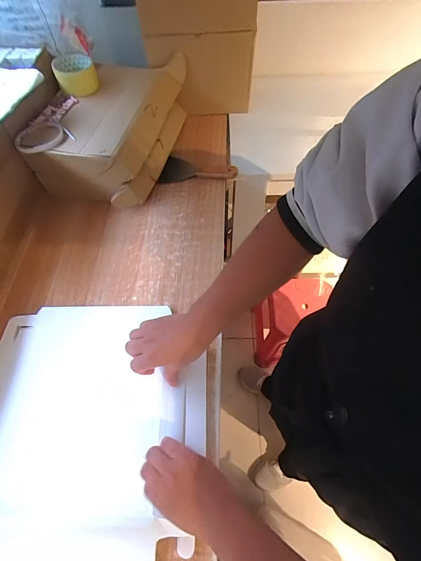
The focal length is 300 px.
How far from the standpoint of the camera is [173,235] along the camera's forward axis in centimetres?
61.6

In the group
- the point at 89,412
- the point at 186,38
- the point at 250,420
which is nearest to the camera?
the point at 89,412

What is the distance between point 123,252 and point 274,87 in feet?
2.378

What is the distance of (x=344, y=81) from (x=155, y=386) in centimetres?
103.3

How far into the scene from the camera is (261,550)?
27.2 cm

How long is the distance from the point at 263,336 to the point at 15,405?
896 millimetres

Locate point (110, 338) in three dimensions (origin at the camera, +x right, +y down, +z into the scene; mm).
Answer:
(-169, 98, 500)

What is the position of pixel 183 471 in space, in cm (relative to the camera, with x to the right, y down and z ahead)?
(-3.2, 22.1, 34.1)

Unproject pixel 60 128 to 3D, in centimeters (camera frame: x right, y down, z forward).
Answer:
(-28.7, -29.0, 57.6)

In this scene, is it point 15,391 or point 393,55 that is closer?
point 15,391

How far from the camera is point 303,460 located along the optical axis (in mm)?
405

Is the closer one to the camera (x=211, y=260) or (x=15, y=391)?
(x=15, y=391)

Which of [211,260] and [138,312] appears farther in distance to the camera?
[211,260]

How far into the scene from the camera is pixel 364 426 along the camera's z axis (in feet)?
1.198

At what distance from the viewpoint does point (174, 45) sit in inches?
26.74

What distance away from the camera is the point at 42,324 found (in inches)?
19.81

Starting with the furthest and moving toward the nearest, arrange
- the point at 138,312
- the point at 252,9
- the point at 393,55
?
the point at 393,55, the point at 252,9, the point at 138,312

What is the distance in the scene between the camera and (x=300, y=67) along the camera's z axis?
0.894m

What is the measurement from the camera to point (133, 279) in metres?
0.566

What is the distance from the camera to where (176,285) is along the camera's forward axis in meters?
0.556

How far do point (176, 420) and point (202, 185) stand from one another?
492mm

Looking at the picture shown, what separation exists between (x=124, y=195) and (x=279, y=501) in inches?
43.32
